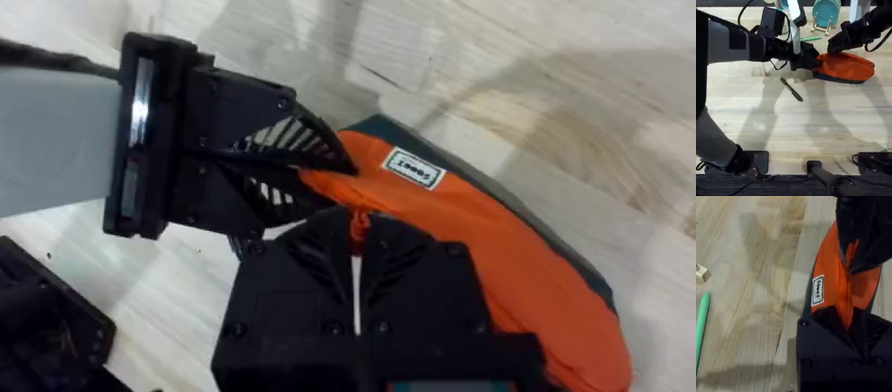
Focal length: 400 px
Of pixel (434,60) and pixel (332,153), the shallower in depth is pixel (332,153).
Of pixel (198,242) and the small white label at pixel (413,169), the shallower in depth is the small white label at pixel (413,169).
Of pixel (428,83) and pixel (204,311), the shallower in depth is pixel (428,83).
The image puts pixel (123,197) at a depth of 19.4 cm.
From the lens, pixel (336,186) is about 22.2 cm away.
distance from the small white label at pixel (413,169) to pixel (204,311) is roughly 27.9 cm
